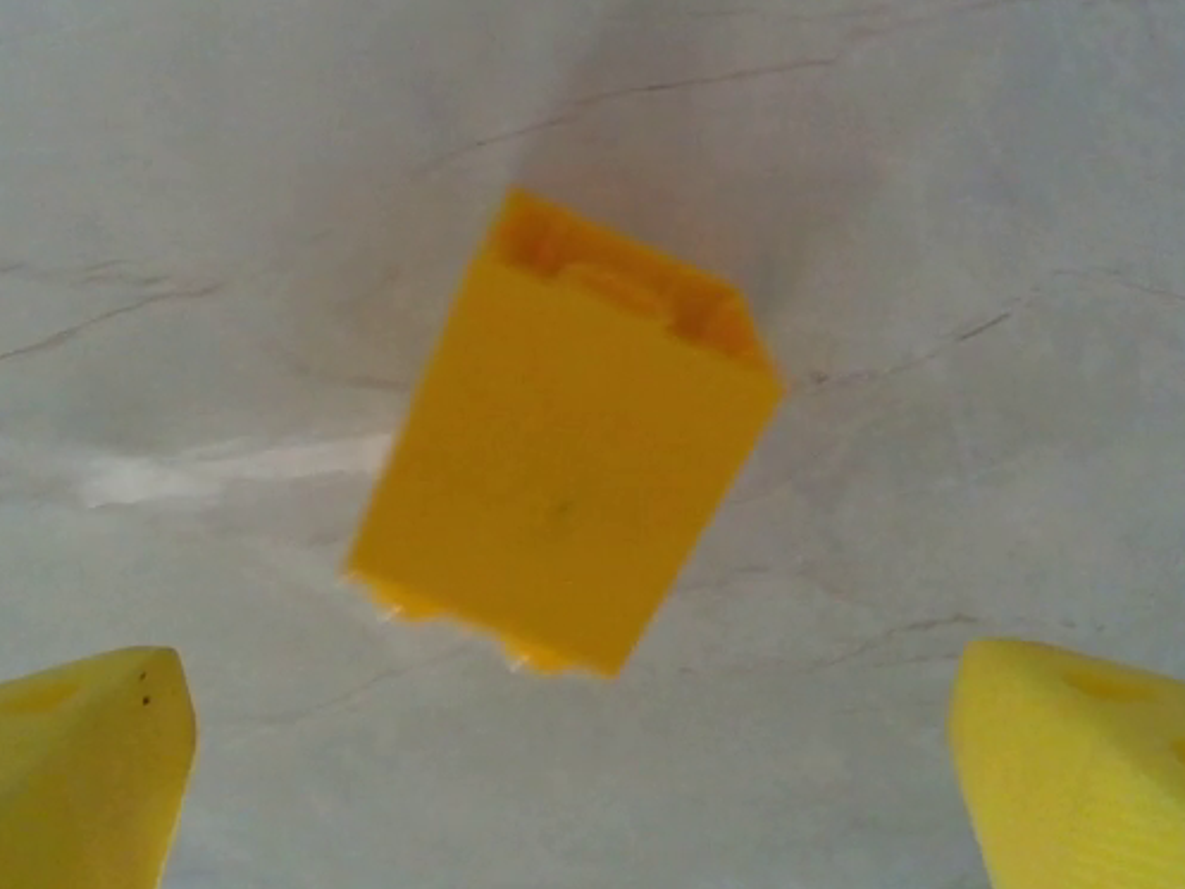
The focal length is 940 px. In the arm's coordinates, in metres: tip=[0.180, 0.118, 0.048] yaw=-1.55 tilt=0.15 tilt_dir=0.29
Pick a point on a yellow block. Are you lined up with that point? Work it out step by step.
Yellow block: at (597, 396)
Going straight down, the gripper lands at: (568, 650)
Gap right in the picture ≈ 0.003 m
Gap up in the picture ≈ 0.029 m
Picture right, in the arm's axes = (cos(yaw), sin(yaw)) = (cos(-1.55), sin(-1.55)) = (0.021, -1.000)
Picture up, in the arm's axes = (-sin(yaw), cos(yaw)) = (1.000, 0.021)
Move = gap right × picture right + gap up × picture up = 0.003 × (0.021, -1.000) + 0.029 × (1.000, 0.021) = (0.029, -0.002) m
New position = tip + move = (0.180, 0.118) + (0.029, -0.002) = (0.209, 0.116) m
Distance to move = √(0.029² + (-0.002)²) = 0.029 m
Lined up (within 0.02 m)? 0.029 ≥ 0.02, so no
